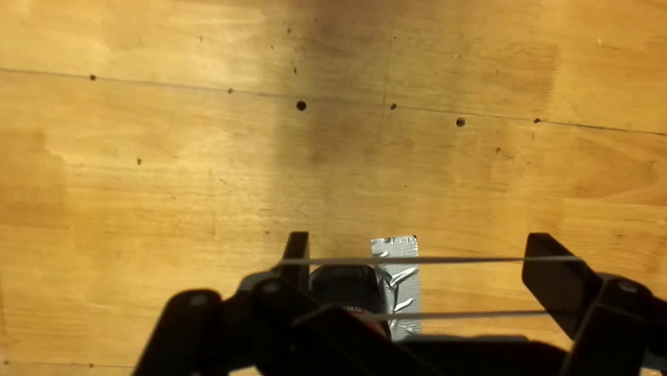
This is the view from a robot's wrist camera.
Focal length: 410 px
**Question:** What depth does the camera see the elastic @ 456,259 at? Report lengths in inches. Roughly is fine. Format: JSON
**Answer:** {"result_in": 17}

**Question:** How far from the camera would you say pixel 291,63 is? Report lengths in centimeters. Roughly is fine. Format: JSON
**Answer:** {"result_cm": 38}

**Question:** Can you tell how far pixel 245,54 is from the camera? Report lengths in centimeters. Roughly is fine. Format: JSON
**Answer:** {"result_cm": 38}

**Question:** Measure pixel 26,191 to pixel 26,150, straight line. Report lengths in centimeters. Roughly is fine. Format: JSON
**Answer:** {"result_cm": 4}

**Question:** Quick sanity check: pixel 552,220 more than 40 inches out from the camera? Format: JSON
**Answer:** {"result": false}

